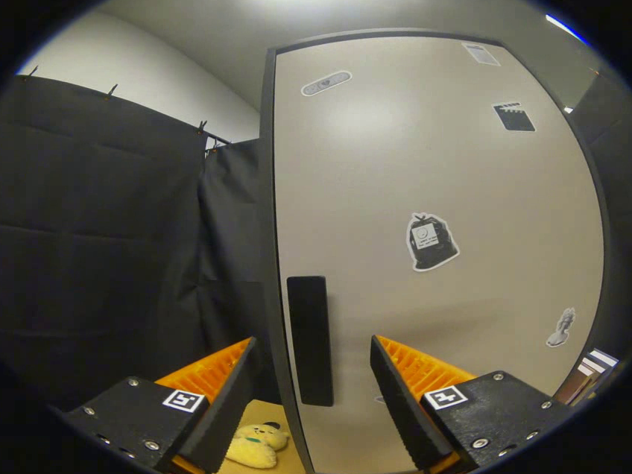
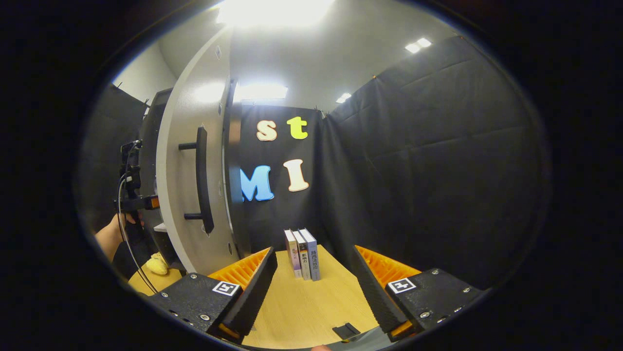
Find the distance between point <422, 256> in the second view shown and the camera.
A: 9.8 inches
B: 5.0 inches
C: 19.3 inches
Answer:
C
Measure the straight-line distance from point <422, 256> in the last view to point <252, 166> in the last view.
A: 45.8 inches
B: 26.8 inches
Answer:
A
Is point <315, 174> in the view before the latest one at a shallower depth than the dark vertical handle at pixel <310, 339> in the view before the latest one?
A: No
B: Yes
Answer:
A
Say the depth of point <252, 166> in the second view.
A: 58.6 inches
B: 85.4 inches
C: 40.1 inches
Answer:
C
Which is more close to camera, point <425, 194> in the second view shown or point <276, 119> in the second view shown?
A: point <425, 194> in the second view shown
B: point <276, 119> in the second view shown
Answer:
A
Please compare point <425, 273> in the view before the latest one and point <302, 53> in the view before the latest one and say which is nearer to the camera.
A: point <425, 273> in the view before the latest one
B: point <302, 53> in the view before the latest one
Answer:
A
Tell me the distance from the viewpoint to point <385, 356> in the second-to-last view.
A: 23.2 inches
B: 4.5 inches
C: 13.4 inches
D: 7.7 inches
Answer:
B
